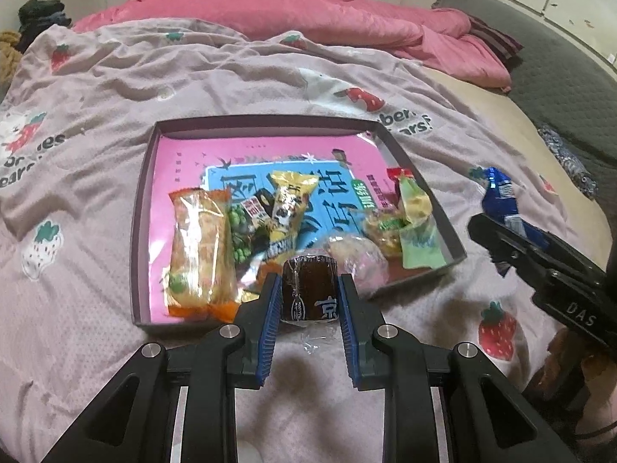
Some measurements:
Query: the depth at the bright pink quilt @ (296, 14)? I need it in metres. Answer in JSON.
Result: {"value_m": 0.560}
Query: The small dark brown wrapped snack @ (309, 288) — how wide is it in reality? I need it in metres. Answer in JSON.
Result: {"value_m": 0.024}
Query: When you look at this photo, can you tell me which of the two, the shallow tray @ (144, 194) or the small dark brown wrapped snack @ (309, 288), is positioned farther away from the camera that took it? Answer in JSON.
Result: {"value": "shallow tray"}
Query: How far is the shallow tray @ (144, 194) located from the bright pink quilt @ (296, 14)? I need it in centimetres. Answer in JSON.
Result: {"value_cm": 63.2}
